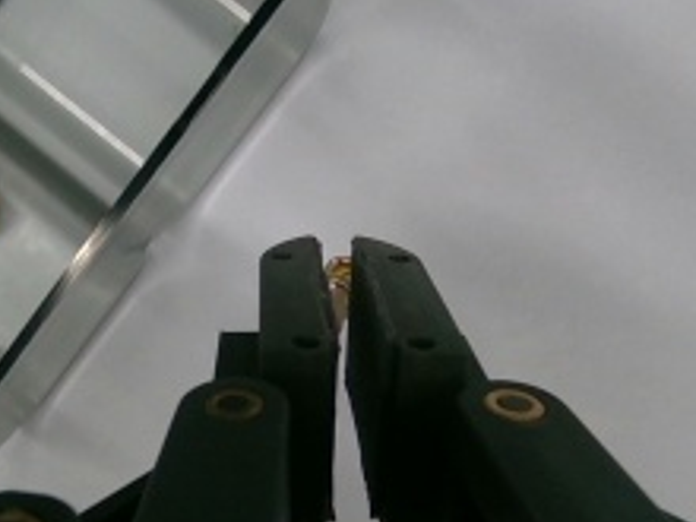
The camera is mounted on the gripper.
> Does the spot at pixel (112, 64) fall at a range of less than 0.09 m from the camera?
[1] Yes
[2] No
2
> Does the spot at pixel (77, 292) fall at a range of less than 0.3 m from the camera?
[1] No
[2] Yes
2
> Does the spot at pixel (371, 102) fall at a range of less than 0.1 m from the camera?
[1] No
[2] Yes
1
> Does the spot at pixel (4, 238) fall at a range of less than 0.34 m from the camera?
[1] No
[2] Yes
2
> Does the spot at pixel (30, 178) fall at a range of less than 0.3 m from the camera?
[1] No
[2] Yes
2
